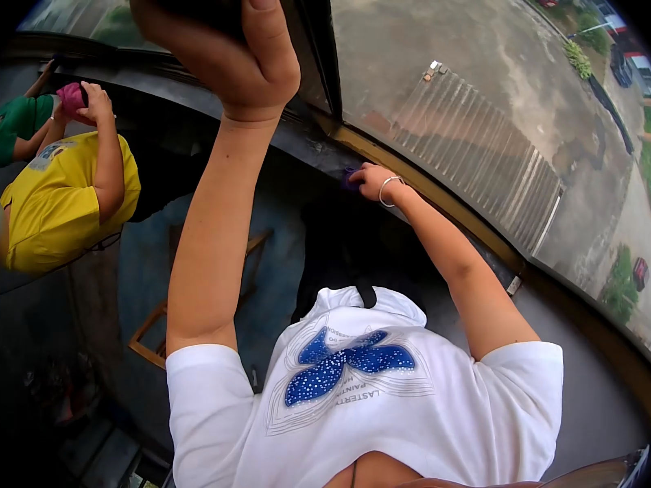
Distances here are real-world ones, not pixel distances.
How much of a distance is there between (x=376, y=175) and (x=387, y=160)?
109 mm

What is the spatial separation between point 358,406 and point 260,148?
0.233 meters

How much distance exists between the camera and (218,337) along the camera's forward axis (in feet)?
0.700

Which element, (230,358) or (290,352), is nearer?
(230,358)

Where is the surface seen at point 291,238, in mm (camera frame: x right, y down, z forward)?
(-196, -32, 1443)

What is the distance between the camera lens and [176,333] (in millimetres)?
191

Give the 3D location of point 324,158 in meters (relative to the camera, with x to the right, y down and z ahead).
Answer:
(-0.002, -0.210, 0.590)

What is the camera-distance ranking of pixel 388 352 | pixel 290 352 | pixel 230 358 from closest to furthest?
pixel 230 358, pixel 388 352, pixel 290 352

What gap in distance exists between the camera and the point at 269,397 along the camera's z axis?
224 millimetres

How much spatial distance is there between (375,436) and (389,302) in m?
0.334

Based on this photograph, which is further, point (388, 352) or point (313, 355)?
point (313, 355)

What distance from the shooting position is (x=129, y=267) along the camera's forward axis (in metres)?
1.566

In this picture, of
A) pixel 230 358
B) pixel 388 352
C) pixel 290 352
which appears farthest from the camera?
pixel 290 352

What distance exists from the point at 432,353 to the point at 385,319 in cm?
18.1

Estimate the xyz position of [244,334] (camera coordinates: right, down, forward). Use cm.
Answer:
(-54.8, 60.4, 154.5)

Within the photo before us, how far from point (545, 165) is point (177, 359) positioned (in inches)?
265.35

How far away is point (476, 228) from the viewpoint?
576mm

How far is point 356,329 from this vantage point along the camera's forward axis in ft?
1.249

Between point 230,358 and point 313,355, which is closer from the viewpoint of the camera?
point 230,358

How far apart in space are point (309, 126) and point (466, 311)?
1.709 feet

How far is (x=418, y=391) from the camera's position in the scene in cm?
18.5

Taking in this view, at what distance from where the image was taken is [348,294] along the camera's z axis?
49.7 centimetres

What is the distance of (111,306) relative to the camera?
5.424 feet
